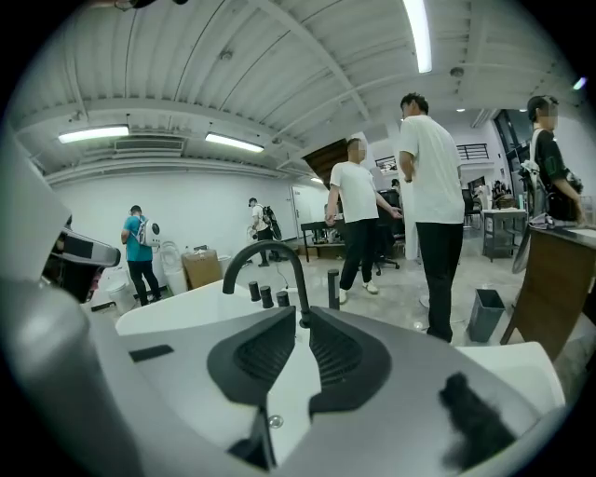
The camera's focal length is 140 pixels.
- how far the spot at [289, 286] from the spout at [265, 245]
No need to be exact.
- About 1.9 m.
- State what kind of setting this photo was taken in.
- An indoor workspace with white walls
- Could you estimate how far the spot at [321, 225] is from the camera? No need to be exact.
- About 2.8 m.
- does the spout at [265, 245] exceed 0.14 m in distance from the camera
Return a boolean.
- True
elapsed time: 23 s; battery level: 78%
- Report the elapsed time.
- The elapsed time is 23 s.
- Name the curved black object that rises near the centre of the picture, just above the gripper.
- It is a black faucet.
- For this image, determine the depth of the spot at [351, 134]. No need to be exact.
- About 2.6 m.
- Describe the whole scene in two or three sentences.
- A wide fisheye view shows a bright indoor room with white walls, a ribbed white ceiling and long ceiling lights. Several people stand around the room, some of them wearing backpacks, with furniture and a cardboard box behind them. In the foreground are a white basin with a curved black faucet and a grey and black gripper.
